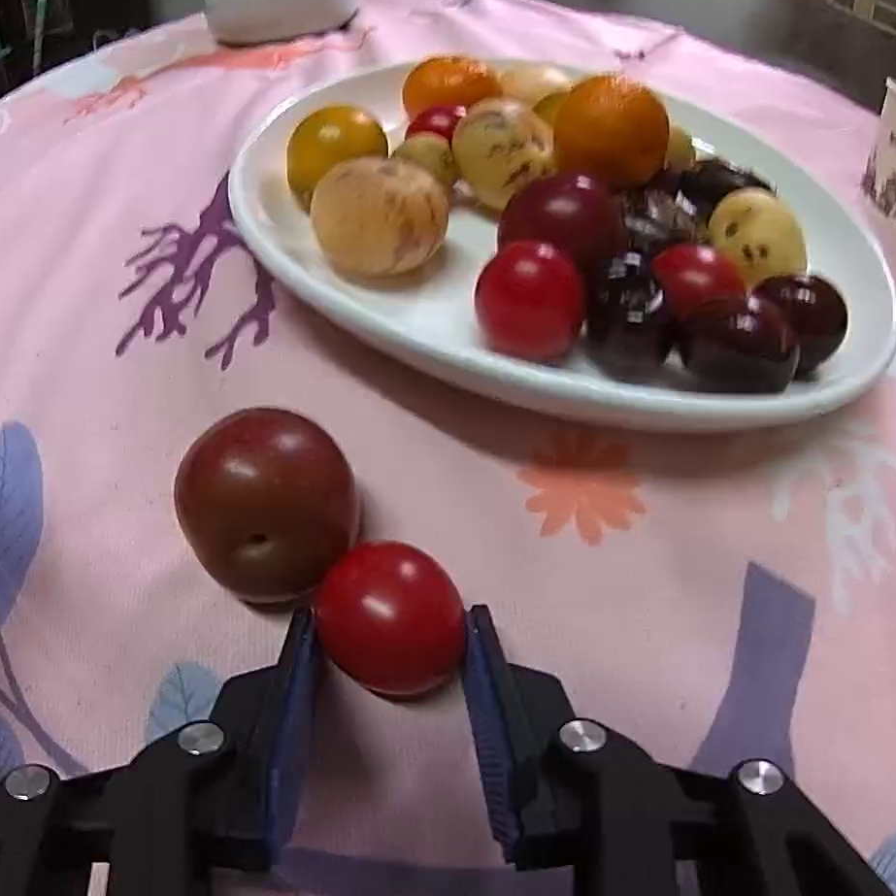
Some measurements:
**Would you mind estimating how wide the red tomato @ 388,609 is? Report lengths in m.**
The width of the red tomato @ 388,609 is 0.03 m.

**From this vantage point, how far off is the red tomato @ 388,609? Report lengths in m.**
The camera is separated from the red tomato @ 388,609 by 0.11 m.

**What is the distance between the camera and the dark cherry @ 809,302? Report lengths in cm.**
In camera coordinates, the dark cherry @ 809,302 has a depth of 14 cm.

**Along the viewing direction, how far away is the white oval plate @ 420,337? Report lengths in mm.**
In camera coordinates, the white oval plate @ 420,337 has a depth of 129 mm.

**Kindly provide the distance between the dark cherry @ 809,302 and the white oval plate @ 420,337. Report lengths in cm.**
From the dark cherry @ 809,302 to the white oval plate @ 420,337 it is 11 cm.

